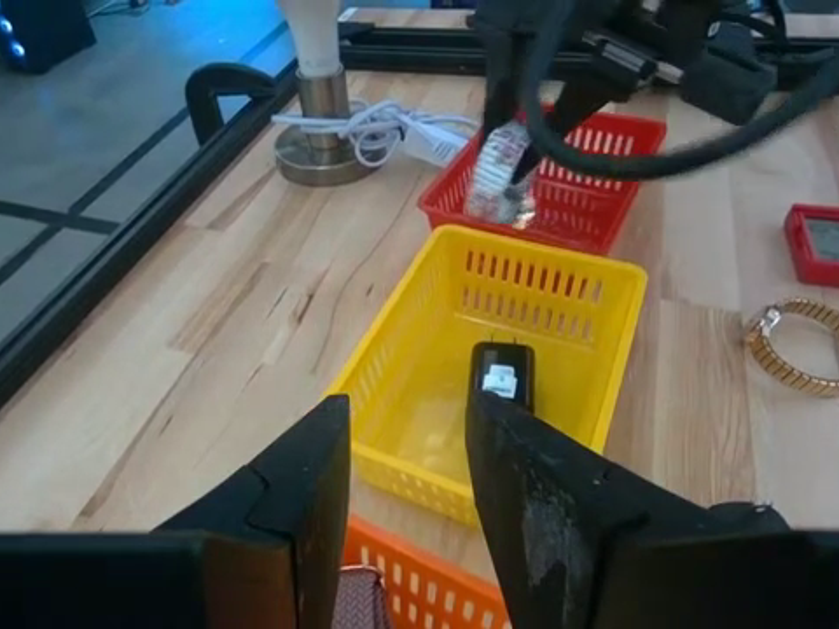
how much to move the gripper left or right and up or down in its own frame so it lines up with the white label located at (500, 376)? right: 2.2 inches, down: 2.5 inches
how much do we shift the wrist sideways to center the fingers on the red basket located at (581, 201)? right: 5.9 inches
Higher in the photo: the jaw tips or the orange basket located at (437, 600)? the jaw tips
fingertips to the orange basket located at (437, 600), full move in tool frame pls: right: 0.7 inches, down: 4.3 inches, forward: 2.4 inches
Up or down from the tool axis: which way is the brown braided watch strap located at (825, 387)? down
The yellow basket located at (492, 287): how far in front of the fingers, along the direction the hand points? 8.4 inches
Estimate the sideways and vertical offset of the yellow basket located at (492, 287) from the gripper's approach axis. right: 2.5 inches, down: 1.5 inches
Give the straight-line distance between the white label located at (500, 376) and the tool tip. 6.8 inches
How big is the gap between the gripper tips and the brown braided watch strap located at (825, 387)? 11.1 inches
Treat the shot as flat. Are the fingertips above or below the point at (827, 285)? below
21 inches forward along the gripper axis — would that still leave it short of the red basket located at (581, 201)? no
